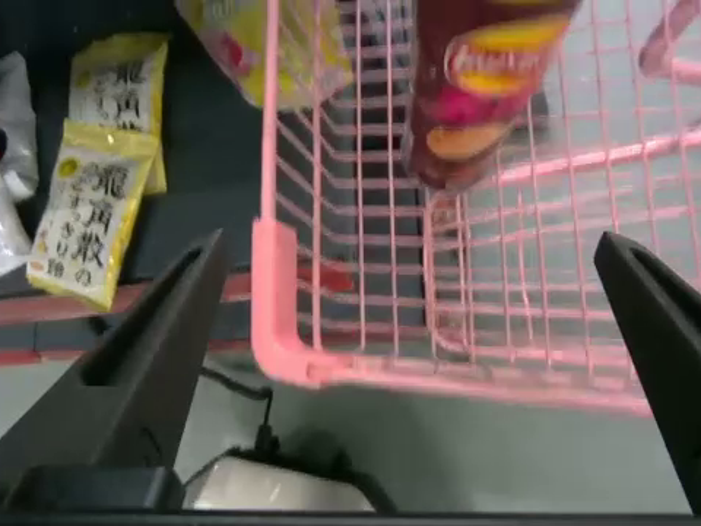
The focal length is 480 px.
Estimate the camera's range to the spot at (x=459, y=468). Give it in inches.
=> Maybe 34.9 inches.
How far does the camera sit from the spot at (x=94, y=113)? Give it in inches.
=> Roughly 21.9 inches from the viewpoint.
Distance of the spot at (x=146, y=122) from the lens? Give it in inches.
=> Estimated at 21.0 inches.
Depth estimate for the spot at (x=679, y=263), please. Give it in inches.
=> Approximately 31.3 inches.
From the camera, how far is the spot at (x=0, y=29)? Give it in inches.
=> That's 22.3 inches.
